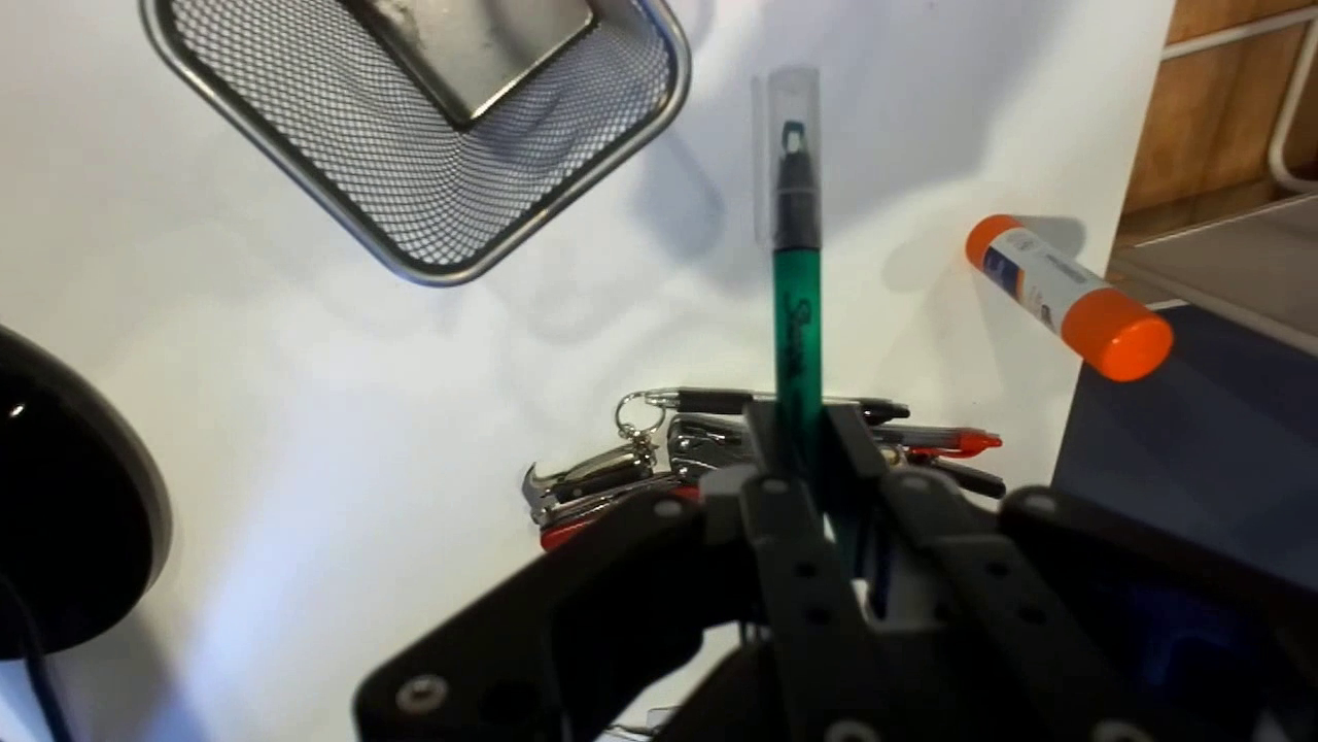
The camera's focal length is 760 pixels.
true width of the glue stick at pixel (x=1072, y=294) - 2.7 cm
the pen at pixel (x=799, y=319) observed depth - 15.8 cm
